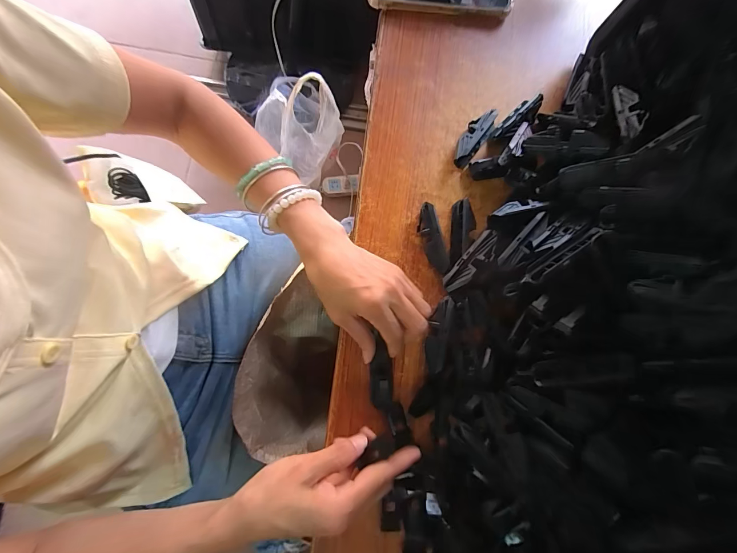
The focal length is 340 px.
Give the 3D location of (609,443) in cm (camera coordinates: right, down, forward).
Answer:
(19.1, 13.2, 26.7)

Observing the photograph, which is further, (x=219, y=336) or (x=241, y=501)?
(x=219, y=336)

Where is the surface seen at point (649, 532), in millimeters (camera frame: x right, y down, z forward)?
(233, 212, 279)

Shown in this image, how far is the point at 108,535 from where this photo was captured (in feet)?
0.867

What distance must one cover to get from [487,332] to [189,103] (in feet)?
1.122

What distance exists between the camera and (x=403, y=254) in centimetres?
34.7

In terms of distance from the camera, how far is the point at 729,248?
25.7cm

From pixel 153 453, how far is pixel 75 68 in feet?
1.157

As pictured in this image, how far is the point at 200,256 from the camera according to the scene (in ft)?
1.321

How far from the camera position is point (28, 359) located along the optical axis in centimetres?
18.8

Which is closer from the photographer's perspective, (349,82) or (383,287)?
(383,287)

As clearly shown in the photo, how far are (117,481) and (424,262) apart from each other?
0.385m

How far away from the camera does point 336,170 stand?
2.973 ft

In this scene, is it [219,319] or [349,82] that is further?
[349,82]

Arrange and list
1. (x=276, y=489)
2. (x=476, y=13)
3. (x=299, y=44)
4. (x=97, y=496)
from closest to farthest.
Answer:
(x=276, y=489)
(x=97, y=496)
(x=476, y=13)
(x=299, y=44)

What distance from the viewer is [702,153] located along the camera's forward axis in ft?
0.915

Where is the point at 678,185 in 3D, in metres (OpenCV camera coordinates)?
(0.257, -0.075, 0.279)

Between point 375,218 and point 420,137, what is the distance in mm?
108

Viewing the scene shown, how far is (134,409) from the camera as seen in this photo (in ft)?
1.015

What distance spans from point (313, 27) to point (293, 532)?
107.4cm

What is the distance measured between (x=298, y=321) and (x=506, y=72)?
1.354ft

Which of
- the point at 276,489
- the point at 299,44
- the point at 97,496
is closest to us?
the point at 276,489

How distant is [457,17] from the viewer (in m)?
0.397
